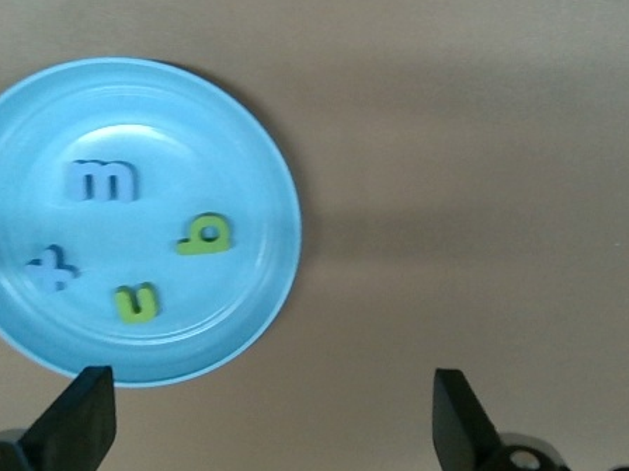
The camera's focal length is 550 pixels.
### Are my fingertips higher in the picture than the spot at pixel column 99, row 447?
yes

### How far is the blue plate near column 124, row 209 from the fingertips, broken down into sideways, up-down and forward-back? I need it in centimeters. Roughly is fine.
left: 10 centimetres, up: 4 centimetres, forward: 17 centimetres

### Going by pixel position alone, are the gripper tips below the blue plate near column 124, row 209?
yes

